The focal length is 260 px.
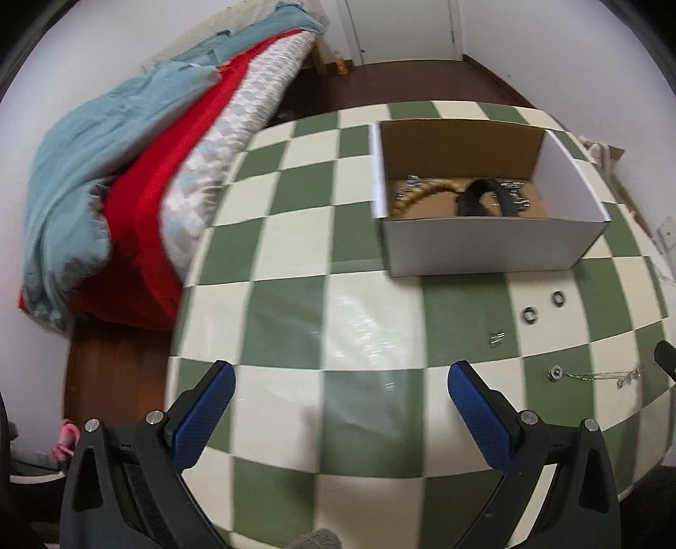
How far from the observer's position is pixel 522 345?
6.15 inches

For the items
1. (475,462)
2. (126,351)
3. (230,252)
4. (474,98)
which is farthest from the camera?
(474,98)

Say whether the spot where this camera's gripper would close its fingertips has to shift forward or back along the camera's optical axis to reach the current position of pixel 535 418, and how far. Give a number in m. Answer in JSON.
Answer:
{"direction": "back", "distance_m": 0.071}

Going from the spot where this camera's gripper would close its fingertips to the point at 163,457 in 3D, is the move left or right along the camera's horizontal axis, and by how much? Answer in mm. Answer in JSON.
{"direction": "left", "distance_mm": 48}

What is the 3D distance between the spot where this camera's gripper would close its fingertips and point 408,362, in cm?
6.8

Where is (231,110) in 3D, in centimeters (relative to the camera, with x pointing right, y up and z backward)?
(-24.9, 40.5, -45.8)

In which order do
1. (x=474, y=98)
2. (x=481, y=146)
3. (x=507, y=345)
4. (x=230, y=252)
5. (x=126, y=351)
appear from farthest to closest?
1. (x=474, y=98)
2. (x=126, y=351)
3. (x=230, y=252)
4. (x=481, y=146)
5. (x=507, y=345)

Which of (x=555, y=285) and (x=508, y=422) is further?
(x=555, y=285)

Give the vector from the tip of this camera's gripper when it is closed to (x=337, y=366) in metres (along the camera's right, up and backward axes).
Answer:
(-0.002, -0.024, -0.054)

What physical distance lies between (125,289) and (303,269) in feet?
1.50

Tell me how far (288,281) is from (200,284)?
10.9cm

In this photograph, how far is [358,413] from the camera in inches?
6.54

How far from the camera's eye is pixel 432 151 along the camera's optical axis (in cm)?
21.4

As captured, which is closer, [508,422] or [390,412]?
[508,422]

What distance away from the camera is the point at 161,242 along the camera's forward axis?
31.5 cm

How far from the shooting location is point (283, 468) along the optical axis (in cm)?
15.6

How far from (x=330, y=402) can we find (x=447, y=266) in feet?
0.44

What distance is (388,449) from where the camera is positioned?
0.15 m

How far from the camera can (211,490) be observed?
153 millimetres

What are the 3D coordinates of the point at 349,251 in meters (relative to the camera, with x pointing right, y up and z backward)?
(0.008, 0.031, -0.226)

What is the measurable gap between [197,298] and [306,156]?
22.2cm

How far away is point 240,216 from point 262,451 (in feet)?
0.82

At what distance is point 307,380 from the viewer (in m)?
0.18

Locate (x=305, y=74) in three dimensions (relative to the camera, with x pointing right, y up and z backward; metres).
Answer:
(-0.290, 1.787, -1.628)

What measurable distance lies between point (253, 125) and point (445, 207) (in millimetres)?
467

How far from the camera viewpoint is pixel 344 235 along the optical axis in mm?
235

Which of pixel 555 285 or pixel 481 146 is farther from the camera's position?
pixel 481 146
